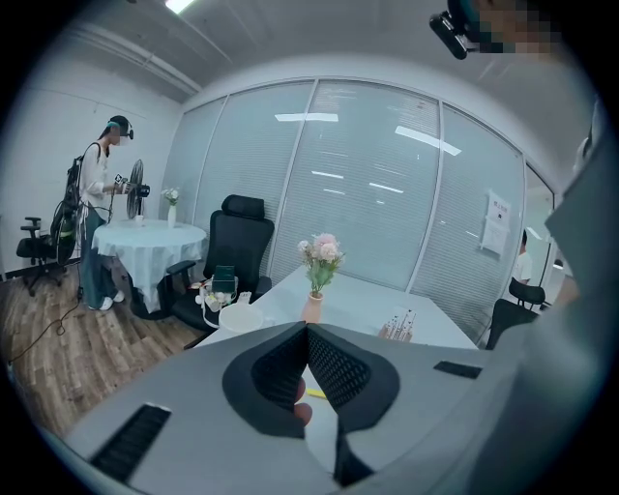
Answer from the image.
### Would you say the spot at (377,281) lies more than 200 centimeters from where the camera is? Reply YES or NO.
NO

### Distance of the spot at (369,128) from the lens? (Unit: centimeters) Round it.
Roughly 88 centimeters from the viewpoint.

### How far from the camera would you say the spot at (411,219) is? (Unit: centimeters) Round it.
90 centimeters or so.

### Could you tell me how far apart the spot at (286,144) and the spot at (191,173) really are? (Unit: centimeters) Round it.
128 centimeters or so.

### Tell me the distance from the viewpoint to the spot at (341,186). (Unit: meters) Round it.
The depth is 0.99 meters.

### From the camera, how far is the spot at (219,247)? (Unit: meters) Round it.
It's 1.06 meters away.

